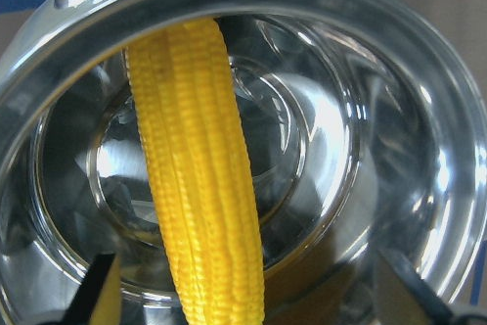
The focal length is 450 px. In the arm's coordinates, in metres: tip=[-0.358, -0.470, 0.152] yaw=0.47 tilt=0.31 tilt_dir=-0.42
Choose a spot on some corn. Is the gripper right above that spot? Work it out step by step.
Corn: at (180, 75)
Going straight down, the gripper lands at: (211, 188)
Offset right in the image ~ -0.012 m
Offset up in the image ~ 0.054 m
Image right, in the arm's axes = (cos(yaw), sin(yaw)) = (cos(0.47), sin(0.47)) = (0.892, 0.453)
Image up, in the arm's axes = (-sin(yaw), cos(yaw)) = (-0.453, 0.892)
Move = offset right * image right + offset up * image up = -0.012 * (0.892, 0.453) + 0.054 * (-0.453, 0.892) = (-0.035, 0.043) m
New position = tip + move = (-0.358, -0.470) + (-0.035, 0.043) = (-0.393, -0.427) m
Distance to move = sqrt((-0.035)**2 + 0.043**2) = 0.055 m
Lined up (within 0.02 m)? 0.055 >= 0.02, so no
